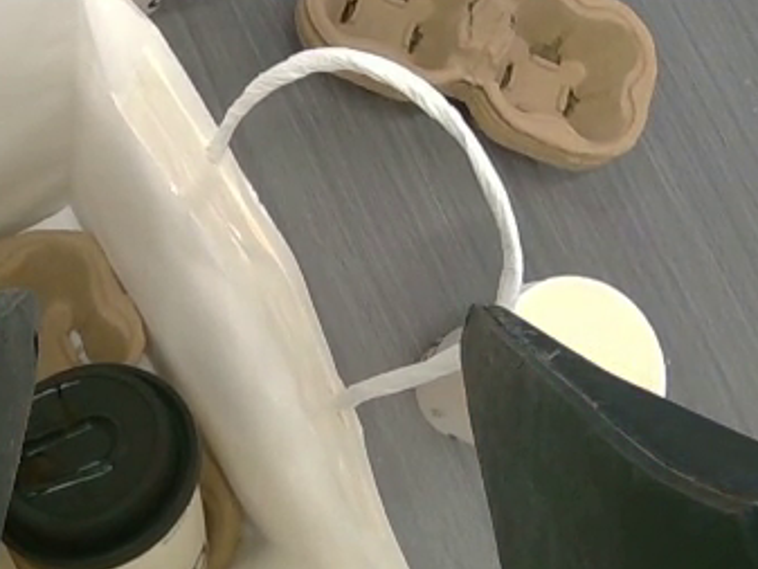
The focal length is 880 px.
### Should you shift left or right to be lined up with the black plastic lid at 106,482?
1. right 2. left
2

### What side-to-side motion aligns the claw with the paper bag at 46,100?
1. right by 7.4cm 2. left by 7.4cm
2

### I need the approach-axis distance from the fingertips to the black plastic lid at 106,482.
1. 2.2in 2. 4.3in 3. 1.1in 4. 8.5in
1

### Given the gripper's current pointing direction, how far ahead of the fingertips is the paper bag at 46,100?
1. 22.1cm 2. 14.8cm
2

